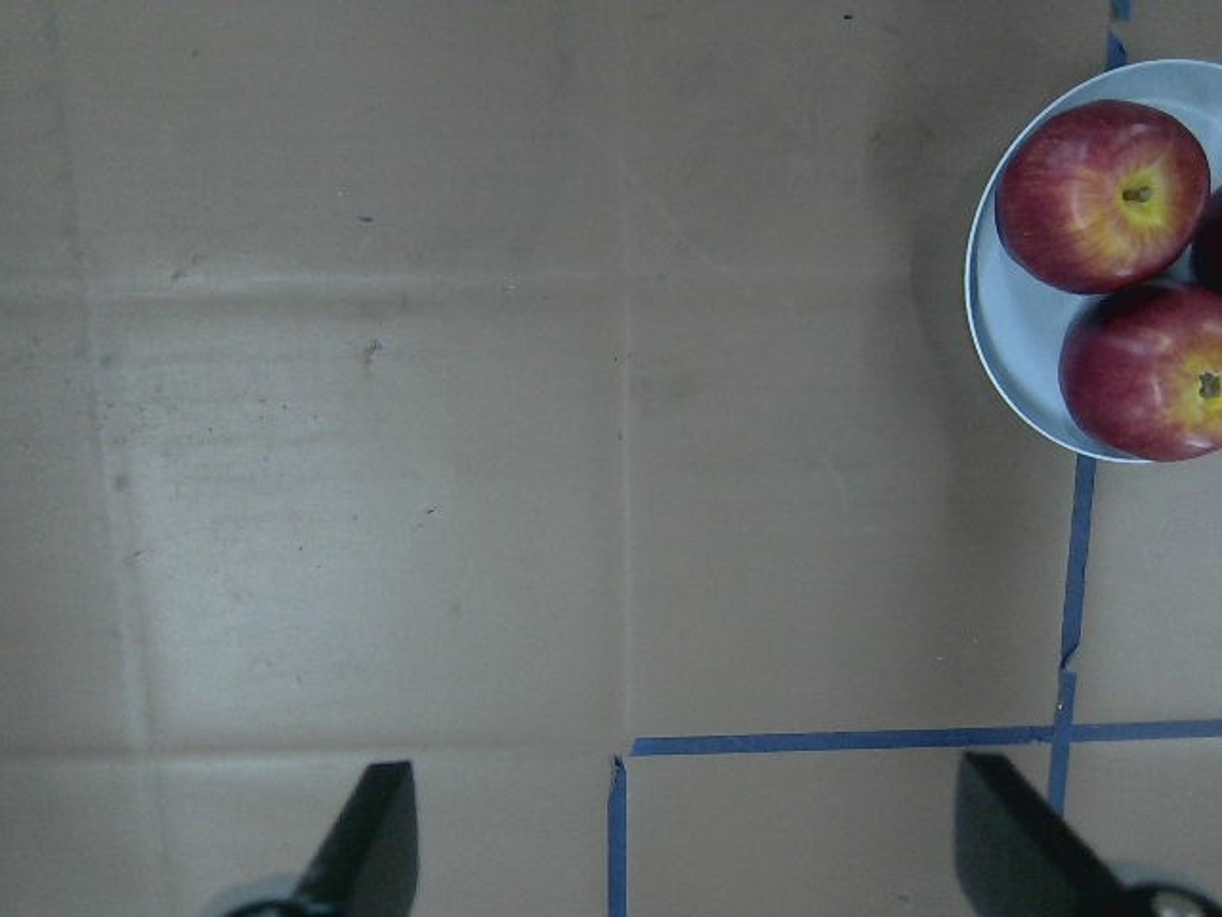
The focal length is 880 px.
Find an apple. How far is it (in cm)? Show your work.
Position in the image: (1104, 190)
Edge pixels: (1017, 153), (1189, 239)
Span in the image = sqrt((1189 - 1017)^2 + (239 - 153)^2) = 192 px
Actual span ≈ 7.7 cm
Distance = focal length * actual span / span in the image = 880 * 7.7 / 192 = 35.3 cm
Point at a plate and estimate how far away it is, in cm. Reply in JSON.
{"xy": [1020, 319], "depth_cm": 42.5}
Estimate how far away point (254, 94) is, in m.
0.40
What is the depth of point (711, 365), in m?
0.43
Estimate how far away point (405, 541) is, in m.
0.44
